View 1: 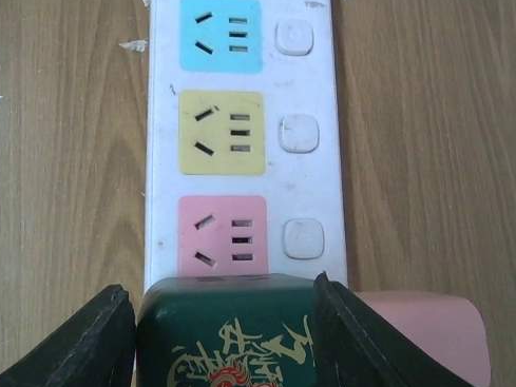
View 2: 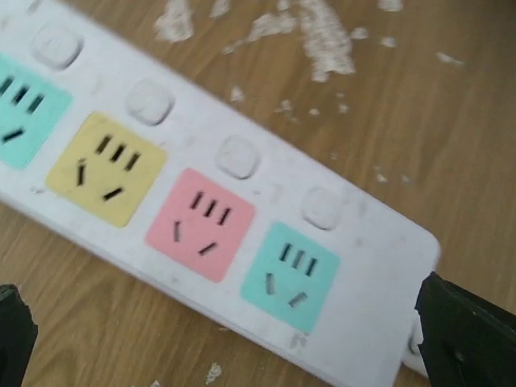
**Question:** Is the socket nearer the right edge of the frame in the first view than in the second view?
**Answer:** yes

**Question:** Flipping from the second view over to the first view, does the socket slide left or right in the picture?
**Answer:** right

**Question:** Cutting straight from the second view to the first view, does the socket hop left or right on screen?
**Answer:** right

